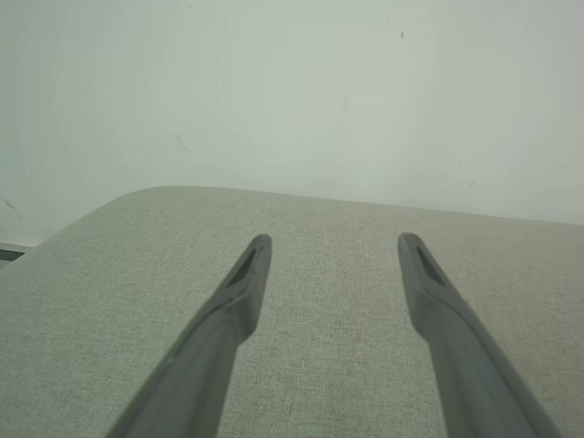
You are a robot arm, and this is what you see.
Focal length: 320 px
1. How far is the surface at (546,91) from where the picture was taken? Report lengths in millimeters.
517 millimetres
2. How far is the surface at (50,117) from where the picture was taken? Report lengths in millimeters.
708 millimetres
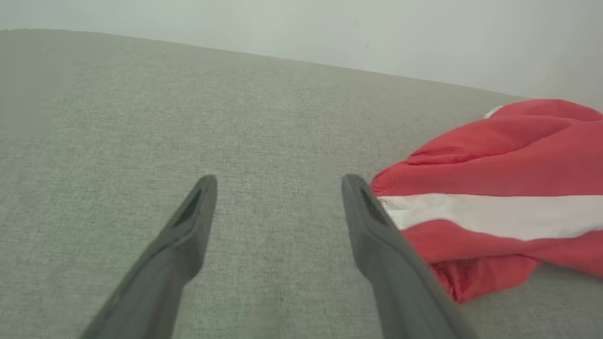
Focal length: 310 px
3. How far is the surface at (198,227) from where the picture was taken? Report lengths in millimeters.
85 millimetres
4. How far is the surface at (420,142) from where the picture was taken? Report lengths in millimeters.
305 millimetres
